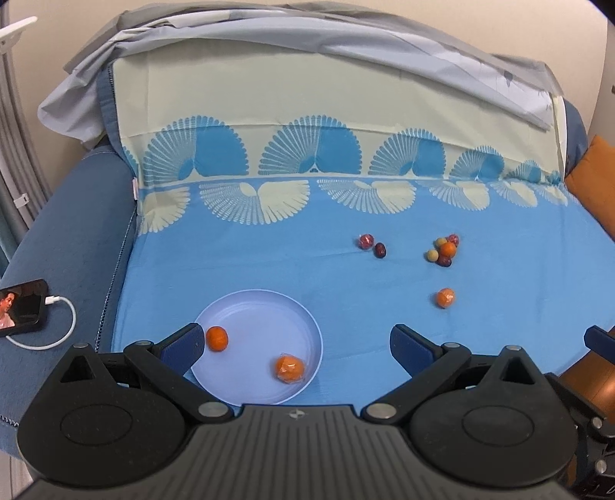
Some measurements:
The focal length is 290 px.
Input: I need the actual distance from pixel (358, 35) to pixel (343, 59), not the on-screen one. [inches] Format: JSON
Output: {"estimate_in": 3.0}
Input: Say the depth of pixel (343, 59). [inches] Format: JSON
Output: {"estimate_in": 22.5}
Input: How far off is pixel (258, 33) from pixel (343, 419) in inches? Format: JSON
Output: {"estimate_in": 27.0}
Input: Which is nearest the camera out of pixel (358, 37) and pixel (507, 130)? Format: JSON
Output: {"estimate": "pixel (358, 37)"}
